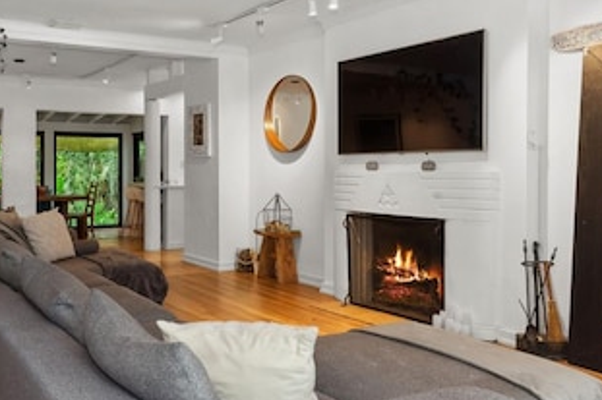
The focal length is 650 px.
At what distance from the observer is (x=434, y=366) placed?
2581 mm

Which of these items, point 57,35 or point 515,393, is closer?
point 515,393

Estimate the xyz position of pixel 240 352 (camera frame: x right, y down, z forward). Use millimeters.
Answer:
(-162, 401, 1713)

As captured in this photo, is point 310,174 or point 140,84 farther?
point 140,84

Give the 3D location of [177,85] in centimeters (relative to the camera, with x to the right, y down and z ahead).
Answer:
(-159, -146, 808)

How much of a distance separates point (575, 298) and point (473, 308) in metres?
0.76

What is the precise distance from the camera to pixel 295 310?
5.44 m

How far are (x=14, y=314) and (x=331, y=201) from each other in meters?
4.00

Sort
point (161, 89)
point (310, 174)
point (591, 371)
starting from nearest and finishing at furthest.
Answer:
1. point (591, 371)
2. point (310, 174)
3. point (161, 89)

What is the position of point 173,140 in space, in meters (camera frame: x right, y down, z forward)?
(-1.89, -0.89, 9.35)

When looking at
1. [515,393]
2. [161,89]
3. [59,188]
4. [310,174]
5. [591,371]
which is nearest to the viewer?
[515,393]

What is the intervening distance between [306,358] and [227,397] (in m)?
0.23

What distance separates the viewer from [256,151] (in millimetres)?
7280

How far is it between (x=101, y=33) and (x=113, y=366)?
200 inches

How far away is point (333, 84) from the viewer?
5.88m

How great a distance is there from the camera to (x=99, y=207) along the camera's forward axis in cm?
1170

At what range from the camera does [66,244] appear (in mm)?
5103

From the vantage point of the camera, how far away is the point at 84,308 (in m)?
2.12

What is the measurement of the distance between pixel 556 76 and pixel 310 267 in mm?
3053

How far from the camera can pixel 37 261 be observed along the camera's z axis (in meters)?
2.71

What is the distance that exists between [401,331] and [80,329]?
1527 mm

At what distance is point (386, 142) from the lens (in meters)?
5.39

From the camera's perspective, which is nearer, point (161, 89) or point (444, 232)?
point (444, 232)
